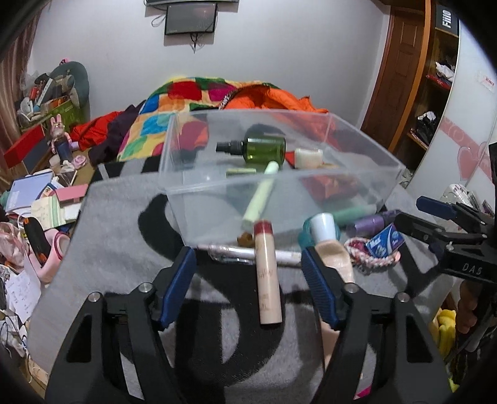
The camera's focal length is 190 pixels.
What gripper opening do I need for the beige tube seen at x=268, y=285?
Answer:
0.6 in
